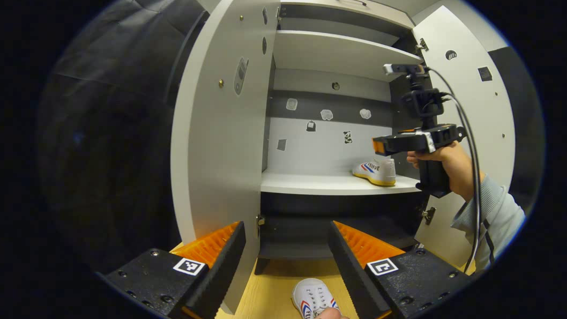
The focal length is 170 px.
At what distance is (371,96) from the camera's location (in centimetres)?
60.8

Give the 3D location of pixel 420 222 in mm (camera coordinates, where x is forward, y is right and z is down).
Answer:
(358, 408, 227)

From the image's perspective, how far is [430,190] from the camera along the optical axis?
228 millimetres

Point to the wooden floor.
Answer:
(266, 303)

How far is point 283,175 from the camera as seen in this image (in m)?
0.556

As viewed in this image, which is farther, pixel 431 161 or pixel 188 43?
pixel 188 43

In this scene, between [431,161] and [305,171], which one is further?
[305,171]

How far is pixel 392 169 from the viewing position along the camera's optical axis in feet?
1.202

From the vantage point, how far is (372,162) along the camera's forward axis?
1.429 feet

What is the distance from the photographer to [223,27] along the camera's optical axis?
9.6 cm

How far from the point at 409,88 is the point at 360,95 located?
0.717 ft

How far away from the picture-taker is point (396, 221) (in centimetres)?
50.2

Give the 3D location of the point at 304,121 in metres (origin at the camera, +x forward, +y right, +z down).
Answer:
(0.637, 0.079, -0.163)

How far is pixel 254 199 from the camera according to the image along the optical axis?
0.994 feet

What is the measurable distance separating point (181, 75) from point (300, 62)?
1.781 feet

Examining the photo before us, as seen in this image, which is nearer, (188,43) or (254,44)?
(254,44)

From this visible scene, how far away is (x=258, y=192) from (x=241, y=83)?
0.237 m

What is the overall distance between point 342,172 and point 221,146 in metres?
0.583
